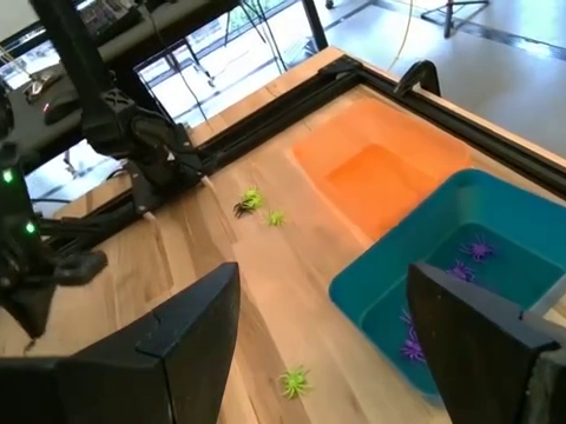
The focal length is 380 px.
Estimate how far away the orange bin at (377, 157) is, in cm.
46.7
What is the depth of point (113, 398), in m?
0.04
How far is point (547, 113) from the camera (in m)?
1.59
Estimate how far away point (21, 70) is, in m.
2.56
